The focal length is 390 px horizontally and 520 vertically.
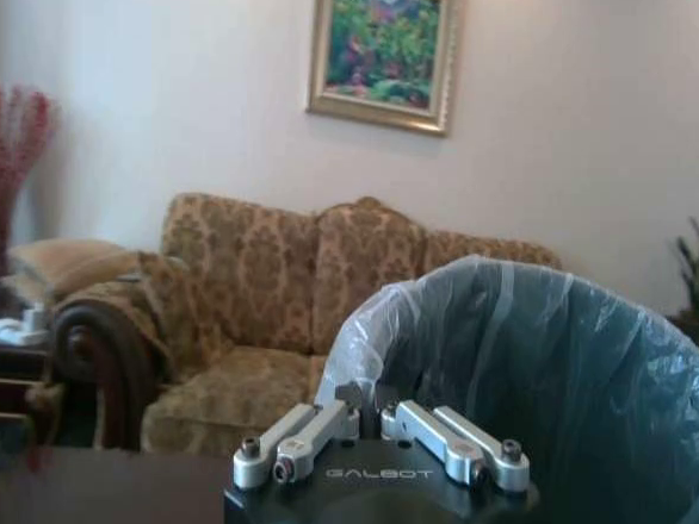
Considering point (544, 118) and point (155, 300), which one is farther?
point (544, 118)

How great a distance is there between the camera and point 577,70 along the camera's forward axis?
226.4 centimetres

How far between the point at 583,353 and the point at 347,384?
17.6cm

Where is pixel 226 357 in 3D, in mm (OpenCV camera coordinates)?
(-507, 295, 1581)

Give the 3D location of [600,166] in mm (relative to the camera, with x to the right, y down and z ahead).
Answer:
(1508, -433, 2317)

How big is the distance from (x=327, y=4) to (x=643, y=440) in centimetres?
216.5

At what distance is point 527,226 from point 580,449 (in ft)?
7.306

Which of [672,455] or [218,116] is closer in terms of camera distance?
[672,455]

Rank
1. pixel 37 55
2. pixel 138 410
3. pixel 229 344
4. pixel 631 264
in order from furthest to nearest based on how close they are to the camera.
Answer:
pixel 631 264
pixel 37 55
pixel 229 344
pixel 138 410

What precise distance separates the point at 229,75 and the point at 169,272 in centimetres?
103.6

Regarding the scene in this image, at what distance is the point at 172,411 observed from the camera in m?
1.211

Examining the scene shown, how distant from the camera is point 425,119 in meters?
2.184

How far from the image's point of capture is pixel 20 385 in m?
1.269

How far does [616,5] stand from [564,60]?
1.288ft

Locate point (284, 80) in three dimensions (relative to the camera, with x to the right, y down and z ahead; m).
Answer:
(-0.353, -0.741, 2.096)

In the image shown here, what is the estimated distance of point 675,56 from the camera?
232.9 centimetres

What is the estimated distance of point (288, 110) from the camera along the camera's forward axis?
6.917 ft

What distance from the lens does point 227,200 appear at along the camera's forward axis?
1.865 meters

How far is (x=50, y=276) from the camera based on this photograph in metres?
1.517

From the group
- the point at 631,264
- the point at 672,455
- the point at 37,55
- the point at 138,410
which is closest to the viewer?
the point at 672,455

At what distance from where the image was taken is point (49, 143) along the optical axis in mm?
1977

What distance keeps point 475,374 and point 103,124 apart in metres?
2.291

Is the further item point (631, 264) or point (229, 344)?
point (631, 264)
